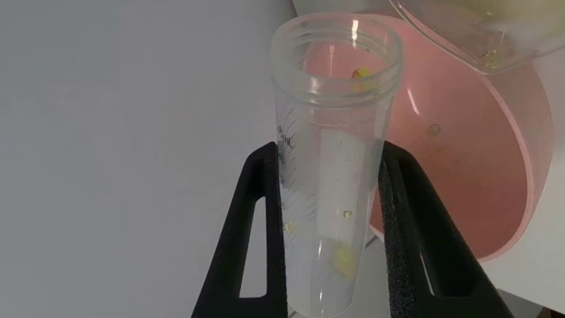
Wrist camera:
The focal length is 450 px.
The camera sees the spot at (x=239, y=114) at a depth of 33.7cm.
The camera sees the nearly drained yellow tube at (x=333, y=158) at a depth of 11.2cm.
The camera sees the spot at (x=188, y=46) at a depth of 30.5cm.
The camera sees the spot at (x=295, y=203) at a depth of 12.4cm.
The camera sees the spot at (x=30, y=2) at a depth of 24.8cm.
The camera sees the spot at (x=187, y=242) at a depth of 32.7cm.
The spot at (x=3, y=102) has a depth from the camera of 24.7cm.
